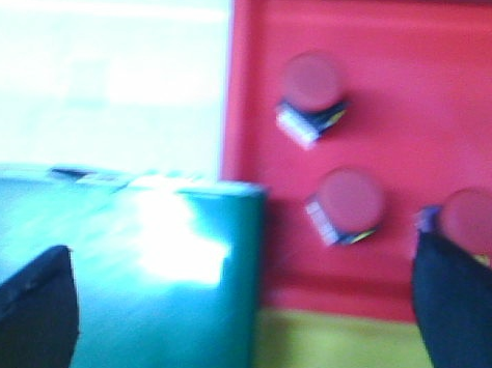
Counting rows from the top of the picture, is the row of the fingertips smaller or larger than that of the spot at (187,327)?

The row number is smaller for the fingertips.

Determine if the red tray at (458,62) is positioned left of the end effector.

No.

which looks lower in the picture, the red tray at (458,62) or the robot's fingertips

The robot's fingertips are lower in the picture.

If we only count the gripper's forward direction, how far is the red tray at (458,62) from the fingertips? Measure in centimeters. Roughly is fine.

28 cm in the pointing direction.

